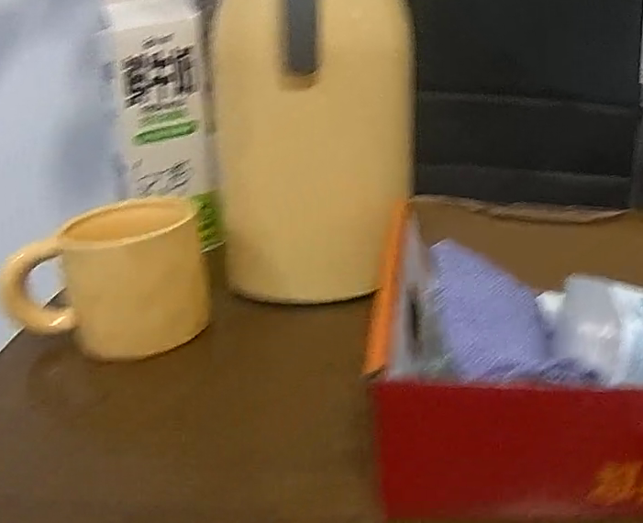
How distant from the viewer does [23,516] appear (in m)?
0.283

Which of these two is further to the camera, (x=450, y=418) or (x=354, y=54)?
(x=354, y=54)

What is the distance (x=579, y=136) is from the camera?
20.96 inches

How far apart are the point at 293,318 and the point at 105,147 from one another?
1.276 ft

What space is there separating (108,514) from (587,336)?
0.220 metres

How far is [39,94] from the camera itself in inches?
28.15

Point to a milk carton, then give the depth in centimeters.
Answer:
[156,98], 52.4 centimeters

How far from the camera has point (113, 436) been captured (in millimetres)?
338

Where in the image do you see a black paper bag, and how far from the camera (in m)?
(526, 41), 0.521 m

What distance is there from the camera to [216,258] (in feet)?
1.836

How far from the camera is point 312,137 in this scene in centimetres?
42.6

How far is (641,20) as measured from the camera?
48.6 centimetres

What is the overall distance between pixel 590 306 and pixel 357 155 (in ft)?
0.690

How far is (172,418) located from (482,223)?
0.757 feet

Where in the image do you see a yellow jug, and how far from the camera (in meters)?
(308, 133), 0.425 meters

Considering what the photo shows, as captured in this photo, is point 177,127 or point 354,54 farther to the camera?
point 177,127

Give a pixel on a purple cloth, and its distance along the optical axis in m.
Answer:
(482, 317), 0.299 m

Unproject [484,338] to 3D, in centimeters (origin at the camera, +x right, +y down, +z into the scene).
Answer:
(7.0, 3.3, 28.9)

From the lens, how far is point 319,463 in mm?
305

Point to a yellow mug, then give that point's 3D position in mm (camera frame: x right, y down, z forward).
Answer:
[134, 290], at (-112, 14, 398)

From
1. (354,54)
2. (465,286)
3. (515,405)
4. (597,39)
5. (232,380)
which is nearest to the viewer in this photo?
(515,405)

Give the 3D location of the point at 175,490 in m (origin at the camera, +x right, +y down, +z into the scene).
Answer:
(-0.069, 0.101, 0.295)
